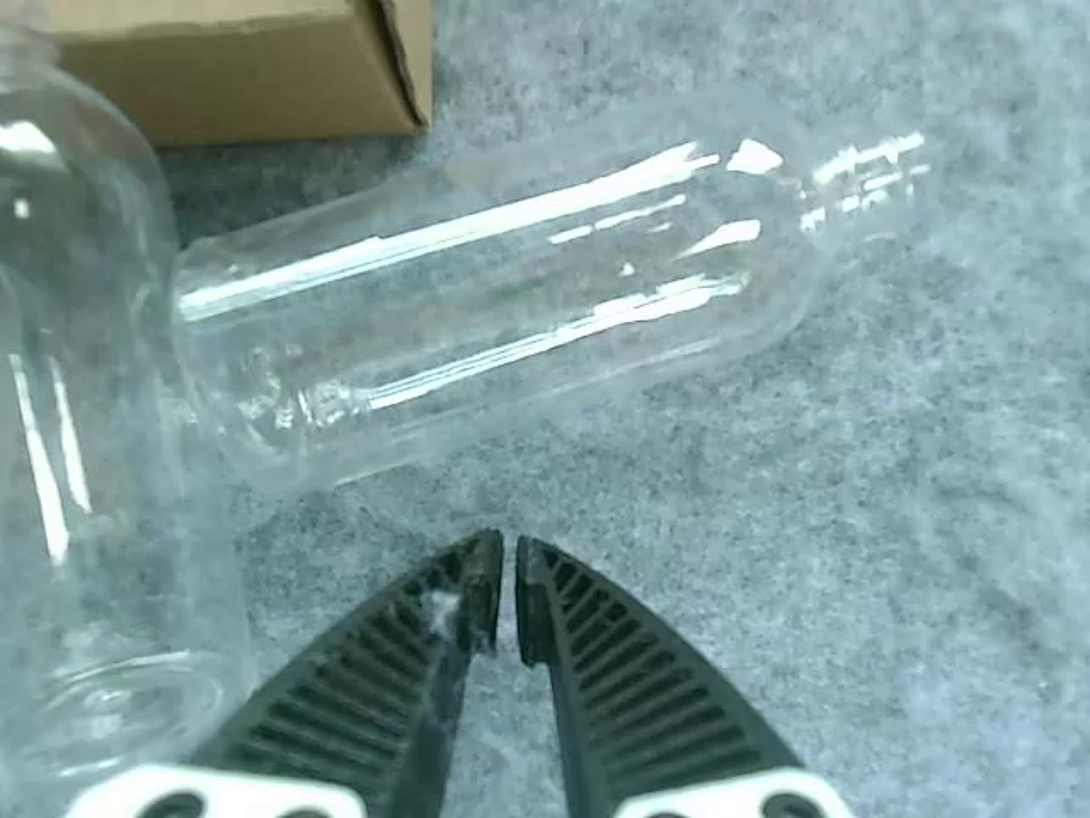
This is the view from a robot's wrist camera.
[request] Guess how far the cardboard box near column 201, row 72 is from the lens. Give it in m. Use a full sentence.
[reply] Measured from the camera, the cardboard box near column 201, row 72 is 0.119 metres away.
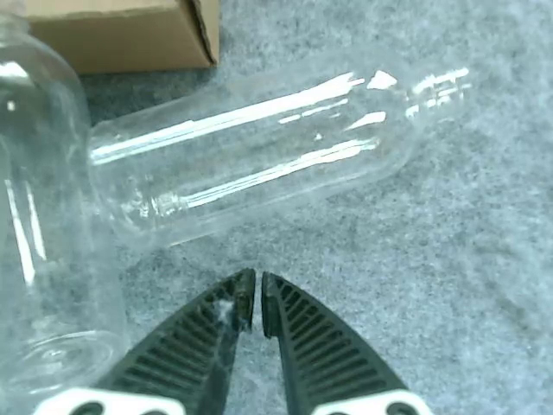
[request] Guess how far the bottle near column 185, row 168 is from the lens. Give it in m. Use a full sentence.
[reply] Measured from the camera, the bottle near column 185, row 168 is 0.143 metres away.
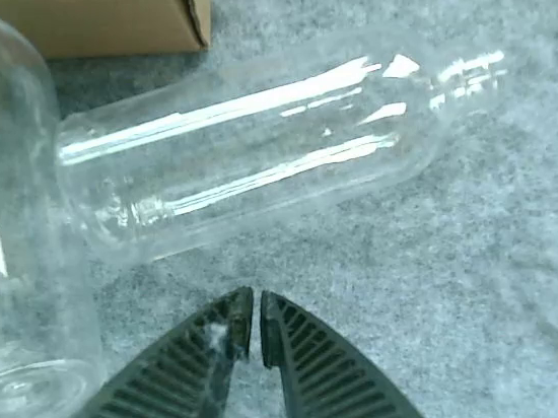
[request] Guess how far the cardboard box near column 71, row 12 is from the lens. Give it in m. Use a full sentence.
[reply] Measured from the camera, the cardboard box near column 71, row 12 is 0.118 metres away.
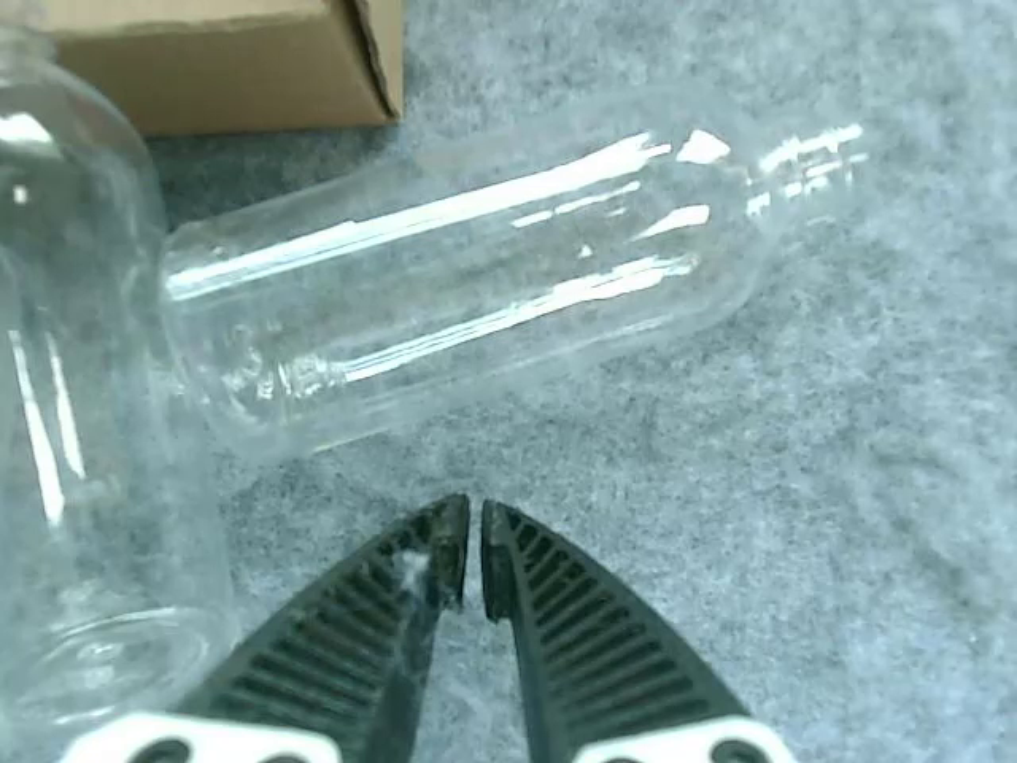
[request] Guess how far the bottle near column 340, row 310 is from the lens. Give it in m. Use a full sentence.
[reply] Measured from the camera, the bottle near column 340, row 310 is 0.143 metres away.
